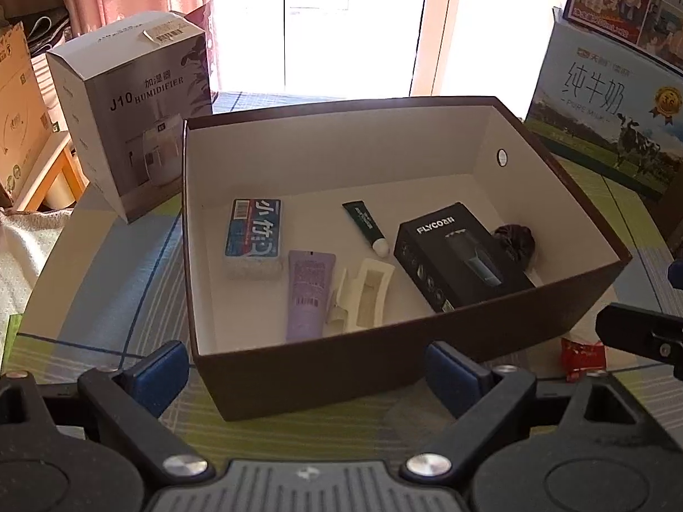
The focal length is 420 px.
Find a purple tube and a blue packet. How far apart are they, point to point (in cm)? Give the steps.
Purple tube: pixel (307, 292), depth ≈ 35.8 cm
Blue packet: pixel (254, 228), depth ≈ 39.4 cm
Offset in the image plane ≈ 7.6 cm
Depth offset = 39.4 − 35.8 = 3.6 cm
Total distance = √(offset in the image plane² + depth offset²) = √(7.6² + 3.6²) = 8.4 cm
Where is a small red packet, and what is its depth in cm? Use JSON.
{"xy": [581, 357], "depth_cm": 30.9}
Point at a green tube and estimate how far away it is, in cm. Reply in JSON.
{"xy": [363, 223], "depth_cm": 43.6}
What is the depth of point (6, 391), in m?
0.07
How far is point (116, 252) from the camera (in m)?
0.41
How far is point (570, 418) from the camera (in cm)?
6.6
